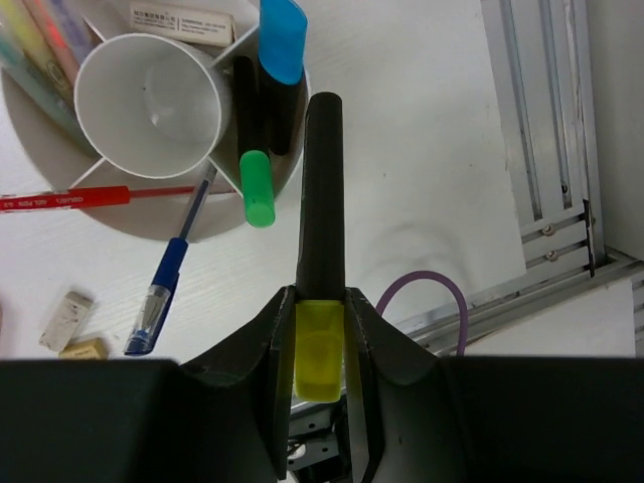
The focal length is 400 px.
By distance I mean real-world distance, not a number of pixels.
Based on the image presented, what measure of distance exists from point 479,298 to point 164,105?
32.7 centimetres

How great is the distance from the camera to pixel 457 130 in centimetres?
31.2

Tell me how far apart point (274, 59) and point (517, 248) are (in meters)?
0.28

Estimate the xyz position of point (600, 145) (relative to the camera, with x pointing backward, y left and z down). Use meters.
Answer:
(-0.353, -0.254, -0.085)

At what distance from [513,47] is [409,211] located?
15.1 centimetres

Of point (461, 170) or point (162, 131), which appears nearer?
point (162, 131)

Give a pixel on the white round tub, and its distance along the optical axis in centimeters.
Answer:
[112, 220], 21.6 centimeters

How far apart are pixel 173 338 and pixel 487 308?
304 mm

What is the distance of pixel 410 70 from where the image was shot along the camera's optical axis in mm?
291

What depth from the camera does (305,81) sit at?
199 millimetres

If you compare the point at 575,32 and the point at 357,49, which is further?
the point at 575,32

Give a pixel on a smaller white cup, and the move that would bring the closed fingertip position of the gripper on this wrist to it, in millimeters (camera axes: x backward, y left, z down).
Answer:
(152,101), offset (-105, 107, -110)

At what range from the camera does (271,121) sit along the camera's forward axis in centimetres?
22.6

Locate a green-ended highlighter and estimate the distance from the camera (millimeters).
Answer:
[257, 185], 199 millimeters

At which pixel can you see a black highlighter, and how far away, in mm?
[324,192], 142 mm

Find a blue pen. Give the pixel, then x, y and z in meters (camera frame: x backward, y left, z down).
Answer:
(166, 283), at (-0.196, 0.075, 0.022)

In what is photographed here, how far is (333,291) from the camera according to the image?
13.1 centimetres

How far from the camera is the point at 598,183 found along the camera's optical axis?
37.1 centimetres

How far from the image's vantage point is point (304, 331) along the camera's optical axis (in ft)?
0.42

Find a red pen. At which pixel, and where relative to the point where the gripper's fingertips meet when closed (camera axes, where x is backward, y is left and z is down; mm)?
[92,197], offset (-54, 117, -43)

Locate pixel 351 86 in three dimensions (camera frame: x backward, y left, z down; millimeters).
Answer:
(-290, -24, -113)

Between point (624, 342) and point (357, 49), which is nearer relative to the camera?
point (357, 49)

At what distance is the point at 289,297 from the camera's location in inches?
5.05
